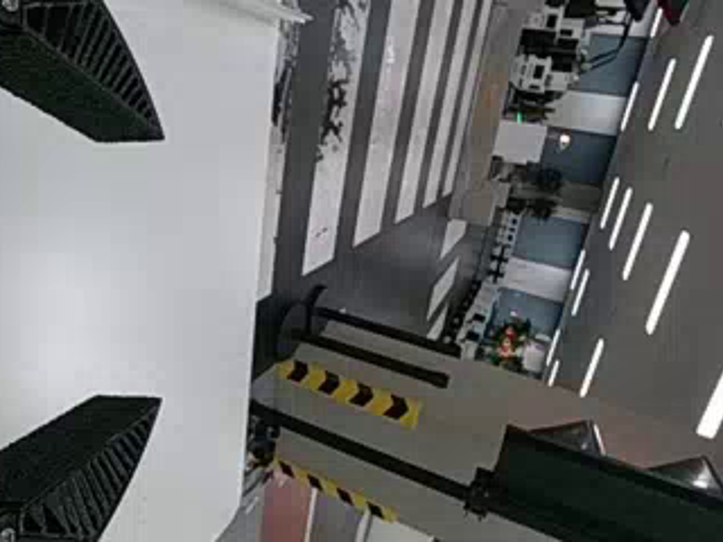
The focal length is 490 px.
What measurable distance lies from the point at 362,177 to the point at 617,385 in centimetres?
530.6

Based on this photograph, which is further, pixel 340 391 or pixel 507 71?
pixel 507 71

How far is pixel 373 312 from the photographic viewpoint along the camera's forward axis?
432.2 centimetres

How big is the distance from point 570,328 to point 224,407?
12.273 metres

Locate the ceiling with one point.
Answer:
(721, 213)

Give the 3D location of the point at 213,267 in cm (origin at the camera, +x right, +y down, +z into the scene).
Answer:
(-17.4, -0.4, 56.5)

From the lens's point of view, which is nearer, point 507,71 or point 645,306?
point 645,306

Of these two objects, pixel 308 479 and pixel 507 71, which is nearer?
pixel 308 479

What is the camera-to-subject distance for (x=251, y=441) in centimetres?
251.8

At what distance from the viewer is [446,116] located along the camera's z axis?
491.4 cm

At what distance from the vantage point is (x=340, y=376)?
2.601 metres

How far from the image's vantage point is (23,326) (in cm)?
35.5

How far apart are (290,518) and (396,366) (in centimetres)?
184.2

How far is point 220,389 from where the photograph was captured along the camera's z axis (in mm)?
652

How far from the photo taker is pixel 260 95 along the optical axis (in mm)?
565

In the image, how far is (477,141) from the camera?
6743 mm

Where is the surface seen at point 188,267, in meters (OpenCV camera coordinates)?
(-0.188, -0.004, 0.521)

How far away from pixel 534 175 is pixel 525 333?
210.23 inches
